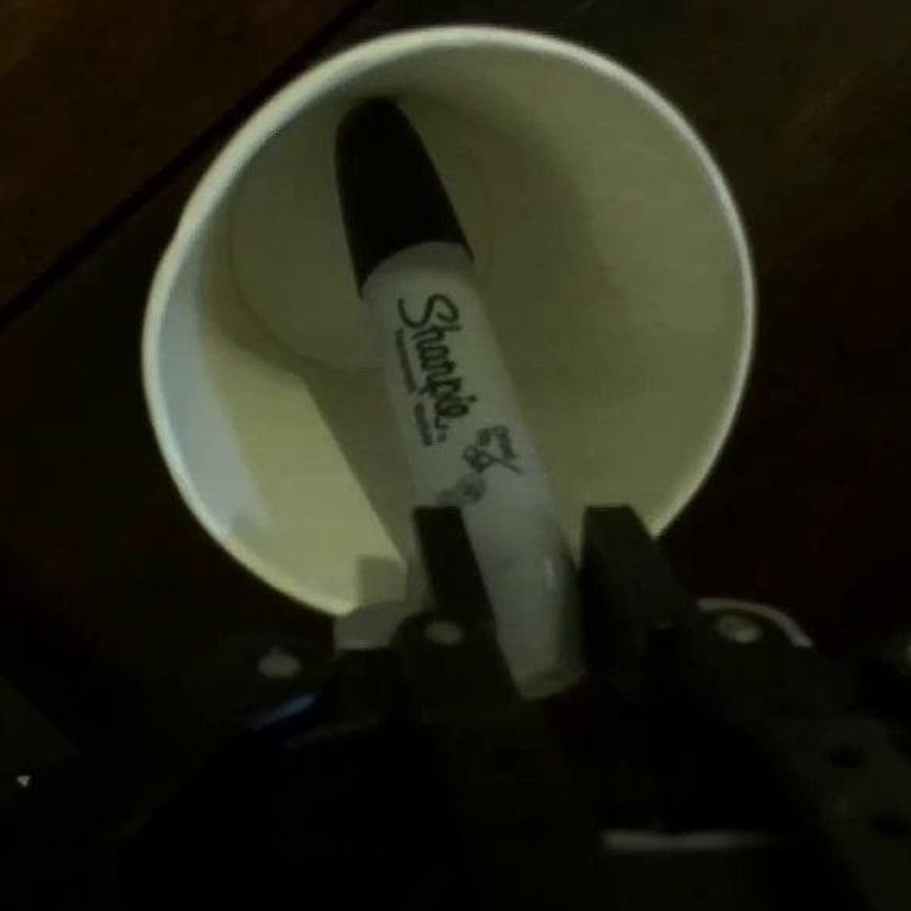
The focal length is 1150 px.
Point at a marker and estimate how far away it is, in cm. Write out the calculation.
Location: (468, 441)
Edge pixels: (396, 418), (509, 380)
Size in pixels = sqrt((509 - 396)^2 + (418 - 380)^2) = 119 px
Physical size: about 2.0 cm
Depth = focal length * physical size / size in pixels = 1150 * 2.0 / 119 = 19.3 cm
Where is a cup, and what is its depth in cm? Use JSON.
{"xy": [587, 190], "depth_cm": 19.9}
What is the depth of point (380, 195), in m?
0.227
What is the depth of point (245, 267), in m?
0.270
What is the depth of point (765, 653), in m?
0.124
